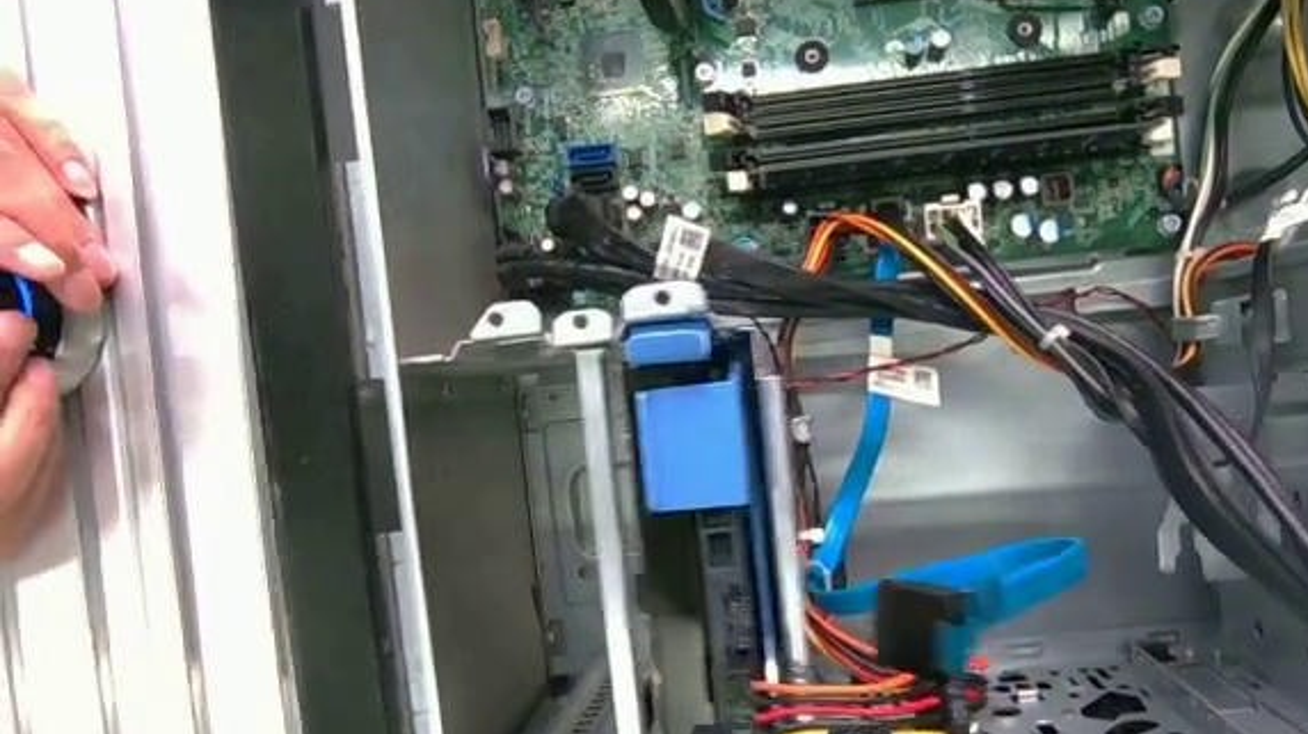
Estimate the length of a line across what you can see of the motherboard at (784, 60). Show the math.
Actual size ≈ 24.4 cm
Endpoints: (483, 60), (1176, 60)
Apparent size = 1176 − 483 = 693 px
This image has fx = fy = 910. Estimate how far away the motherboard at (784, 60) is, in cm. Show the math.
Distance from the camera = focal length × actual size ÷ apparent size = 910 × 24.4 ÷ 693 = 32.0 cm
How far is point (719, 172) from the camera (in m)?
0.323
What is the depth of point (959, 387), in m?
0.347
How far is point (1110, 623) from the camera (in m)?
0.345
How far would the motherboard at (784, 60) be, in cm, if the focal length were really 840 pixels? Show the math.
Distance from the camera = focal length × actual size ÷ apparent size = 840 × 24.4 ÷ 693 = 29.6 cm
